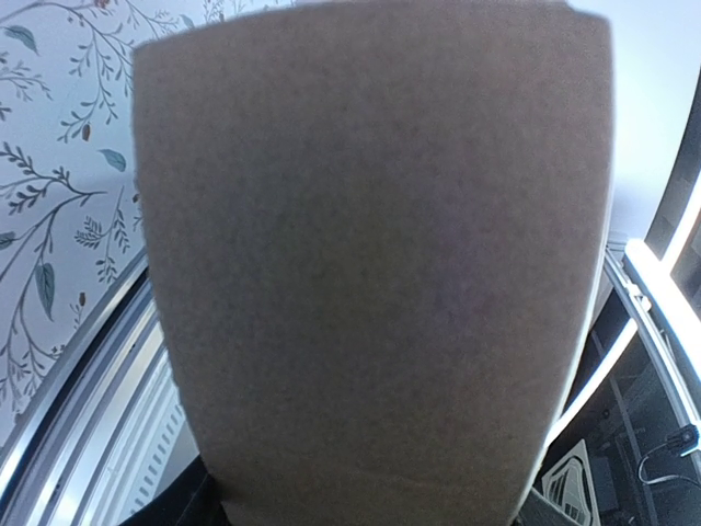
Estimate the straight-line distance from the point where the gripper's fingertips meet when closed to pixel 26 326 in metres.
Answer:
0.182

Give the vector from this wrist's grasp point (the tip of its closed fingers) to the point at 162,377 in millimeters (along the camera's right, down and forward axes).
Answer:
(-160, 51, 192)

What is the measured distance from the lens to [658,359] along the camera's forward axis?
19.53 inches

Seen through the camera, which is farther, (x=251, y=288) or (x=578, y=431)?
(x=578, y=431)

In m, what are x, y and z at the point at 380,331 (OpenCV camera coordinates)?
(0.004, 0.010, 0.048)

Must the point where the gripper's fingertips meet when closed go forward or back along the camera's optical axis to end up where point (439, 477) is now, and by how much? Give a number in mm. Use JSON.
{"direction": "back", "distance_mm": 39}

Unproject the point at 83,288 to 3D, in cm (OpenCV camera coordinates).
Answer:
(-16.7, 2.0, 19.6)

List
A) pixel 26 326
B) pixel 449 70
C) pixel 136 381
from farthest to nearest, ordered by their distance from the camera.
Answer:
pixel 136 381 → pixel 26 326 → pixel 449 70

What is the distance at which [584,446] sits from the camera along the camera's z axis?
2585mm

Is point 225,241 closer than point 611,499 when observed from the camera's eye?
Yes

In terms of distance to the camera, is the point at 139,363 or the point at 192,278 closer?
the point at 192,278

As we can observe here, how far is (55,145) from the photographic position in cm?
16.0

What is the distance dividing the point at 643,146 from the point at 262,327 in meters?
0.982

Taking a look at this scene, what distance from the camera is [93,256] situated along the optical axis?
20.4cm

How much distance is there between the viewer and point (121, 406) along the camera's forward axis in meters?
0.228

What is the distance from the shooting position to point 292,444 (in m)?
0.057

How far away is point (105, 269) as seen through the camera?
8.55 inches

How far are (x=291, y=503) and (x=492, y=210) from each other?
6.4 cm

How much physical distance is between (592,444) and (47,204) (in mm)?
3813

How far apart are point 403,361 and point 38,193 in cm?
21.0

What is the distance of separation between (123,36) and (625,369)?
336.4cm

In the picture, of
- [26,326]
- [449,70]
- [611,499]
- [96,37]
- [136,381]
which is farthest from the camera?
[611,499]

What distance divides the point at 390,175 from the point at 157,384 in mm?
310

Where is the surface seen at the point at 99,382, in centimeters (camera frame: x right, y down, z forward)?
(-16.9, 8.6, 20.7)

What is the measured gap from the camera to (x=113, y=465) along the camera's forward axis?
208 millimetres

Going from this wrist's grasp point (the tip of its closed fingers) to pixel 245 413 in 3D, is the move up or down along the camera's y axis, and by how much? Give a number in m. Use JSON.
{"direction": "up", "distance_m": 0.027}

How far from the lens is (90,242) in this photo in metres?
0.200
